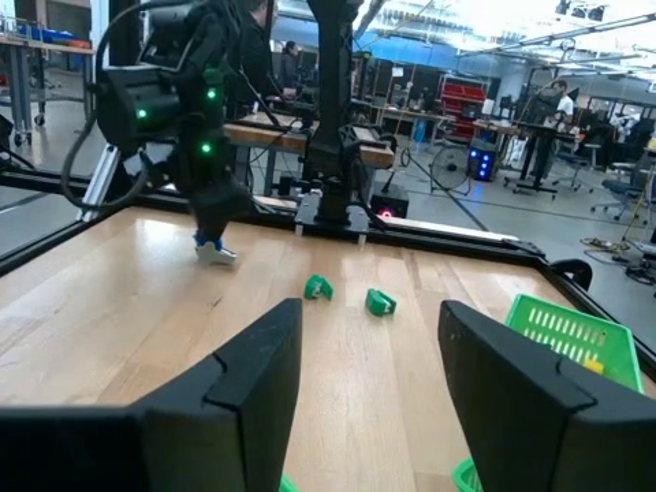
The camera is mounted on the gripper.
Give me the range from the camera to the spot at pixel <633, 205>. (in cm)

roughly 467.1 cm

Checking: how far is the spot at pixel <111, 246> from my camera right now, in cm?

roughly 58.6 cm

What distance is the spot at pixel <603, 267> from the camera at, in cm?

roughly 367.6 cm

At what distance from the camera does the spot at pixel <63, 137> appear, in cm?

roughly 380.1 cm

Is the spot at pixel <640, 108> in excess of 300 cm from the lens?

yes

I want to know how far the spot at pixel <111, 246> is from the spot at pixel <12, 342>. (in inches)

roughly 8.9 in

